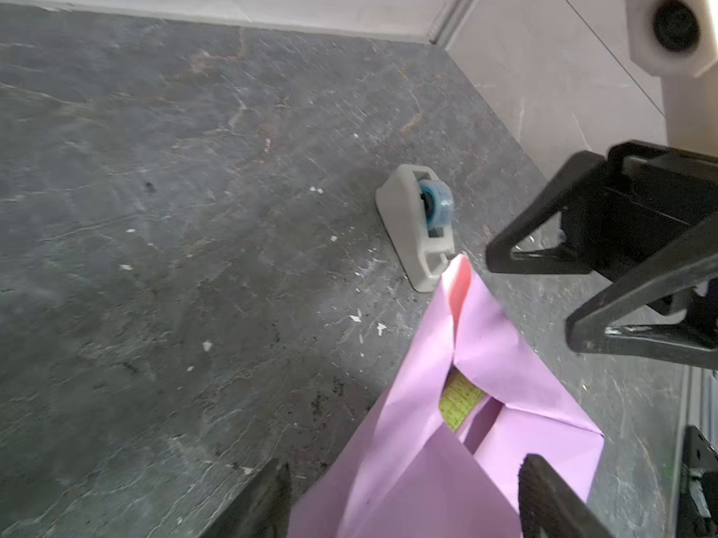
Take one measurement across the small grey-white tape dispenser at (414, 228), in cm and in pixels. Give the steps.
Actual size: about 6.7 cm
Endpoints: (391, 239), (452, 211)
Apparent size = sqrt((452 - 391)^2 + (239 - 211)^2) = 67 px
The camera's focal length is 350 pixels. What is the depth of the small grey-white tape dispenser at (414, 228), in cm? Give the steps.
Depth = focal length * actual size / apparent size = 350 * 6.7 / 67 = 35.0 cm
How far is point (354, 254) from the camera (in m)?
0.33
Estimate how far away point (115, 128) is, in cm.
25.9
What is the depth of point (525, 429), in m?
0.14
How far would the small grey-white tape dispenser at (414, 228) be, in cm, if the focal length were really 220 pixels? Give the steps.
Depth = focal length * actual size / apparent size = 220 * 6.7 / 67 = 22.0 cm
